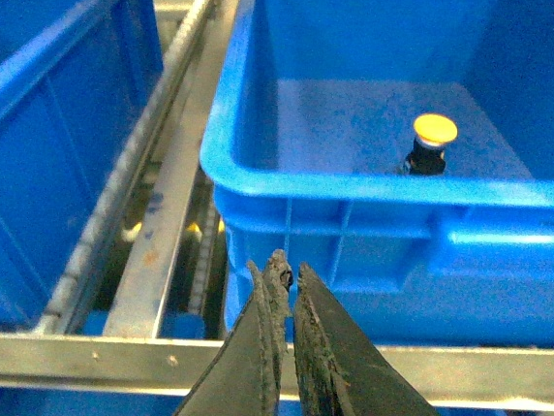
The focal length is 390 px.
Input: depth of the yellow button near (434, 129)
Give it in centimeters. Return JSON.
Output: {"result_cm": 36.8}
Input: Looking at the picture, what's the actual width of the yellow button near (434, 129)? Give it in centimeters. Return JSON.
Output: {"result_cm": 3.8}
